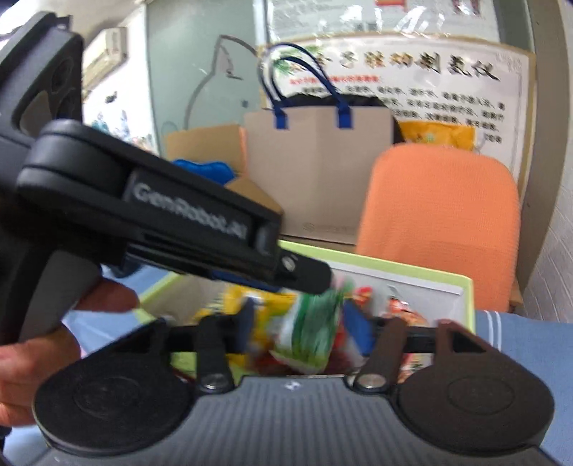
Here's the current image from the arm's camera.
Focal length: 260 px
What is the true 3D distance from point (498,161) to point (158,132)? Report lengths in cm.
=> The distance separating point (498,161) and point (158,132) is roughly 161.1 cm.
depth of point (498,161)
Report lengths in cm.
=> The z-distance from the camera to point (498,161) is 43.6 cm.
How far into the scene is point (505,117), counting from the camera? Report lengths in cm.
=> Looking through the camera, point (505,117) is about 56.9 cm away.
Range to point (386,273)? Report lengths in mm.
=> The camera sees point (386,273) at a depth of 254 mm.
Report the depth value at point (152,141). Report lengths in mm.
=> Point (152,141) lies at roughly 1415 mm from the camera.
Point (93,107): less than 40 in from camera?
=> No
